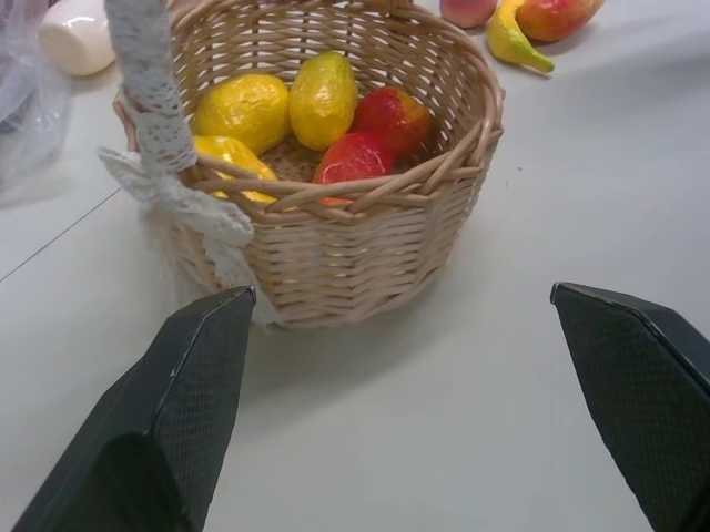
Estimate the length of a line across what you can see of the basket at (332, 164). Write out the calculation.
Real size ≈ 14.4 cm
Opposite edges: (145, 164), (488, 164)
Size in the image = 488 - 145 = 343 px
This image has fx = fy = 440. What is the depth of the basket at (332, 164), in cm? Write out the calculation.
Depth = focal length * real size / size in the image = 440 * 14.4 / 343 = 18.5 cm
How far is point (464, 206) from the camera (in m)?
0.21
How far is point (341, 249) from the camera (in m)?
0.18
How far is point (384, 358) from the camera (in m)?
0.24
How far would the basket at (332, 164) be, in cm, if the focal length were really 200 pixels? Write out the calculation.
Depth = focal length * real size / size in the image = 200 * 14.4 / 343 = 8.4 cm
